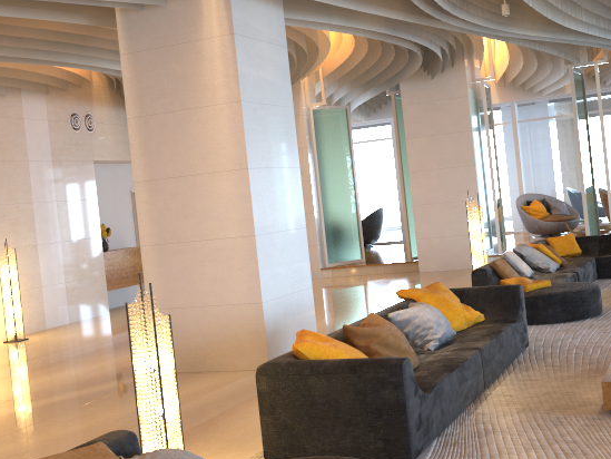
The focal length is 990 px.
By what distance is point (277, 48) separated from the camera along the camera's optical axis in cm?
998

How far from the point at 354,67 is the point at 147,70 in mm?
9547

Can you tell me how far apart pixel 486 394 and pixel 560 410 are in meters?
0.77

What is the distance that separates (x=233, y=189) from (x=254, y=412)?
256 cm

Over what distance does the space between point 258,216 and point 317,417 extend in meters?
3.84

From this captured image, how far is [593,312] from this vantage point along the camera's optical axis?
10253 millimetres

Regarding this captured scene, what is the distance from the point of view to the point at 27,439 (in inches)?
281

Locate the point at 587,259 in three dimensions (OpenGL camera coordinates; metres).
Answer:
(3.89, -0.41, -13.82)

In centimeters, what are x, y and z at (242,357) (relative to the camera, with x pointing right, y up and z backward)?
(-60, -119, -925)

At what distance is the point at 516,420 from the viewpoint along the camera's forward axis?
621cm

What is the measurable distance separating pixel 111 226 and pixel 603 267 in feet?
28.3

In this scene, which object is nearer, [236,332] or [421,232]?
[236,332]

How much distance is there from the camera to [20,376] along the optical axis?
34.0ft

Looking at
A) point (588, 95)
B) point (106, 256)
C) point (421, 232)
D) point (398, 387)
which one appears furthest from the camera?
point (588, 95)

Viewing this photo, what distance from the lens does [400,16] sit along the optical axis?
11.5m

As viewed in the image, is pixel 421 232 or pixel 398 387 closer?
pixel 398 387

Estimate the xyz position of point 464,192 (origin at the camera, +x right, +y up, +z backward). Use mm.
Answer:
(2889, 680, -18070)

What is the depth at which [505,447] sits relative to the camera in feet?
18.4

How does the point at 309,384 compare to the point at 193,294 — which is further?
the point at 193,294

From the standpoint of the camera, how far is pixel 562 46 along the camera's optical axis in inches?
655

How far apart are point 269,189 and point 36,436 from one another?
3390 mm

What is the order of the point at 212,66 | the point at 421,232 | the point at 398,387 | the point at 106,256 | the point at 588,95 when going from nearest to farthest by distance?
the point at 398,387 < the point at 212,66 < the point at 106,256 < the point at 421,232 < the point at 588,95

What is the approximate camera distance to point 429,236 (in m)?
18.4
